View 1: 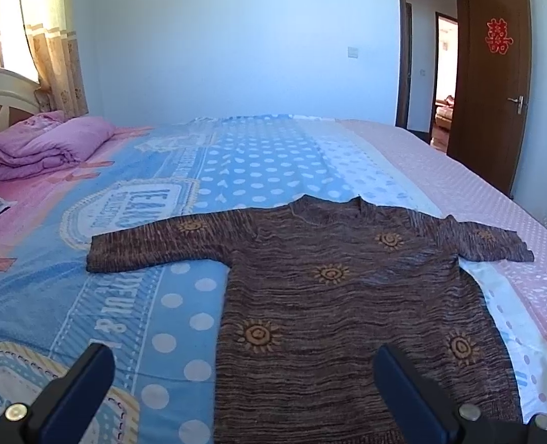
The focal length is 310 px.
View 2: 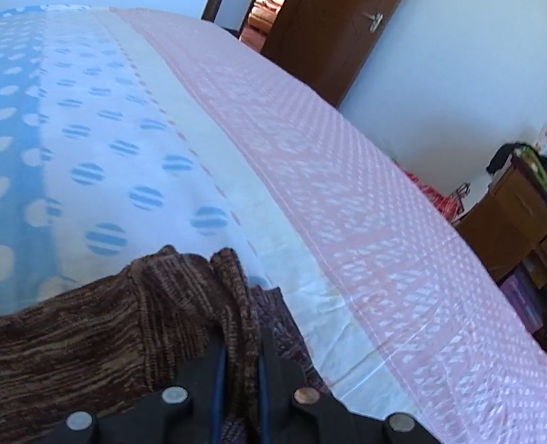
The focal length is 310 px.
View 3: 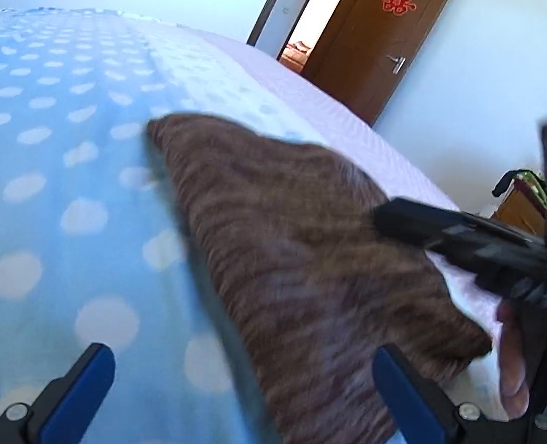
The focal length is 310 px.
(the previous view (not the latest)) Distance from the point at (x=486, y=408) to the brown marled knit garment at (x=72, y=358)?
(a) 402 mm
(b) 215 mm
a
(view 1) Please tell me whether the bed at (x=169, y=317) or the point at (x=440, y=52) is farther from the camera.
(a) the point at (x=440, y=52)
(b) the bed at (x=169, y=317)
a
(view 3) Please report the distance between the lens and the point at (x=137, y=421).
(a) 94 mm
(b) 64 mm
a
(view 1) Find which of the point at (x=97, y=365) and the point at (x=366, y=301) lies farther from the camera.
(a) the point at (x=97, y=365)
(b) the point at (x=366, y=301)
b
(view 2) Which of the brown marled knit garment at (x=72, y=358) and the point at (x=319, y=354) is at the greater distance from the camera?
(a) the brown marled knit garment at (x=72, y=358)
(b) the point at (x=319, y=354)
b
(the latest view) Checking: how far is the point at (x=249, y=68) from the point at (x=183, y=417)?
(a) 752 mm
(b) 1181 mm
a
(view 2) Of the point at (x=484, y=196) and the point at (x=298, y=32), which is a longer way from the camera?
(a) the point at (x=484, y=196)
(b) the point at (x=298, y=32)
b
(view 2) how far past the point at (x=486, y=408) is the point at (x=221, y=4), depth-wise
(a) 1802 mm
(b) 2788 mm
b
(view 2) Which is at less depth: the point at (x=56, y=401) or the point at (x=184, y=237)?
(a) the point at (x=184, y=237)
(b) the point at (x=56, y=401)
b
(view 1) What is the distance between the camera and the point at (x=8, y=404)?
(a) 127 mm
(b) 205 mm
b
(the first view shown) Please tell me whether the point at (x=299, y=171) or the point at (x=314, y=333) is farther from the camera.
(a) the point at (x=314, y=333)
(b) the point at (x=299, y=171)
b
